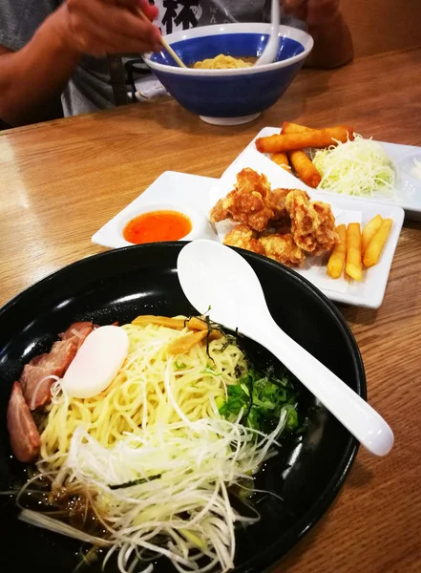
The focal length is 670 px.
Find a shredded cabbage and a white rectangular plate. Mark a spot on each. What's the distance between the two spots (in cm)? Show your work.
Shredded cabbage: pixel (356, 168), depth ≈ 59.9 cm
White rectangular plate: pixel (212, 190), depth ≈ 57.5 cm
Difference across the image ≈ 13.0 cm
Depth difference = 59.9 − 57.5 = 2.4 cm
Straight-line distance = √(difference across the image² + depth difference²) = √(13.0² + 2.4²) = 13.2 cm
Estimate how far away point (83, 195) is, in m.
0.631
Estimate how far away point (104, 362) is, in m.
0.439
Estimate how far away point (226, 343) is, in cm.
45.9
